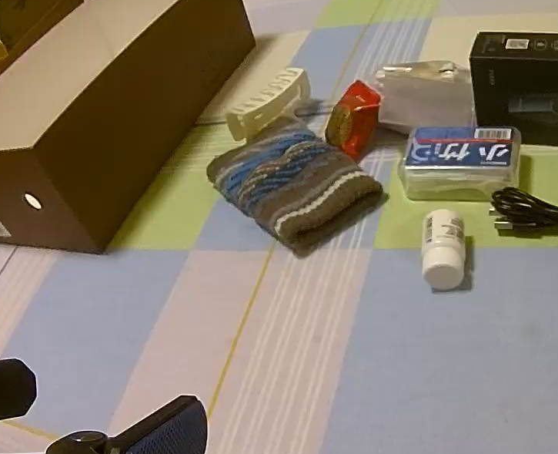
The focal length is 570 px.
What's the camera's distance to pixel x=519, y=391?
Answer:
Approximately 278 millimeters.
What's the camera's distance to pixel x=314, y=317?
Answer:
Approximately 360 millimeters.
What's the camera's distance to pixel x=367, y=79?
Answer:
Approximately 543 millimeters.
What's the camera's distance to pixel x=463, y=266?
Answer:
Approximately 332 millimeters.
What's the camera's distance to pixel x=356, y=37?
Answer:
Approximately 615 millimeters.
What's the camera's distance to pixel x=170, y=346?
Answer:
Approximately 382 millimeters.
